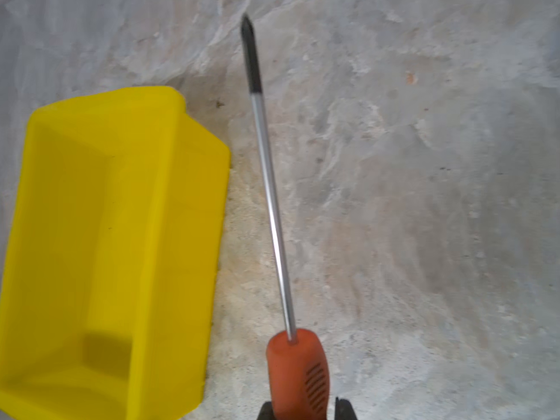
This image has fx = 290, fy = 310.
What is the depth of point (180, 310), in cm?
21.9
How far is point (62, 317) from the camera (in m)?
0.292
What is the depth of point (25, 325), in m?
0.267
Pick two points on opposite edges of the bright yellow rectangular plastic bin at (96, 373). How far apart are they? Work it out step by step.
Actual span ≈ 19.0 cm
Edges: (7, 254), (213, 288)
Apparent span = √((213 - 7)² + (288 - 254)²) = 209 px
